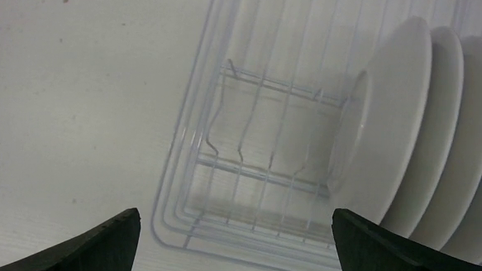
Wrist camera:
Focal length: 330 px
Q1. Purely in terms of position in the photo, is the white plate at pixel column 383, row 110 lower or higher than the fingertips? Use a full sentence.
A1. The white plate at pixel column 383, row 110 is higher in the photo.

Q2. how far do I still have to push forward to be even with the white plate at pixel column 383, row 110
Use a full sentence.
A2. Measured along the approach axis, the fingertips are short of the white plate at pixel column 383, row 110 by 9.6cm.

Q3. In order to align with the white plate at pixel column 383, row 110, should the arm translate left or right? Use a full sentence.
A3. To line up with the white plate at pixel column 383, row 110, the gripper must shift right.

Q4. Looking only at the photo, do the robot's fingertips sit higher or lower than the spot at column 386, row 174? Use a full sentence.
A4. The robot's fingertips are lower in the photo.

